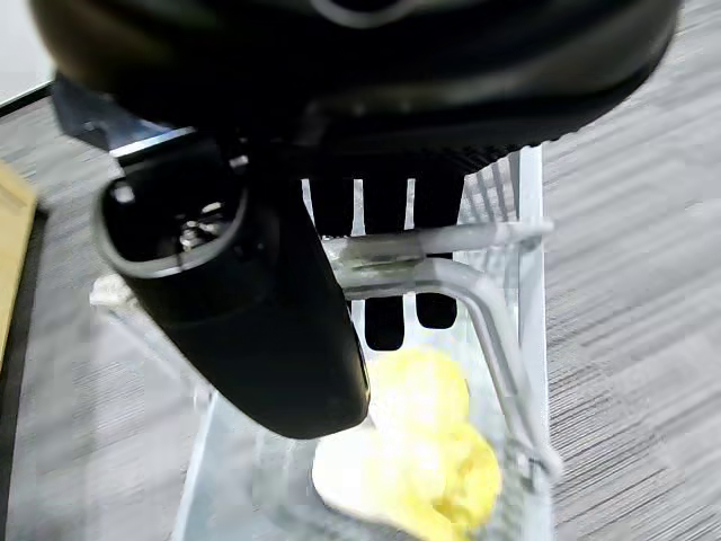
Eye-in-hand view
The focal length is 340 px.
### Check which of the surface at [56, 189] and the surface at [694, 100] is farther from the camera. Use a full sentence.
Of the surface at [56, 189] and the surface at [694, 100], the one sitting further away is the surface at [56, 189].

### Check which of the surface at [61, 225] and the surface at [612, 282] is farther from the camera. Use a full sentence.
Of the surface at [61, 225] and the surface at [612, 282], the one sitting further away is the surface at [61, 225].

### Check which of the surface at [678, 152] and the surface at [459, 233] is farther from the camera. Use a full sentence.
Of the surface at [678, 152] and the surface at [459, 233], the one sitting further away is the surface at [678, 152].

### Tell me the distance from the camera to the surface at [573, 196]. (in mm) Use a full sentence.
Along the camera's viewing axis, the surface at [573, 196] is 739 millimetres out.

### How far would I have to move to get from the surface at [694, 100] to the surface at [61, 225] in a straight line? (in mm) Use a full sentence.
A straight line from the surface at [694, 100] to the surface at [61, 225] would be 1820 millimetres long.

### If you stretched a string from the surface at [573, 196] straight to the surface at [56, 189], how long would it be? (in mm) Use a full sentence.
A straight line from the surface at [573, 196] to the surface at [56, 189] would be 1637 millimetres long.

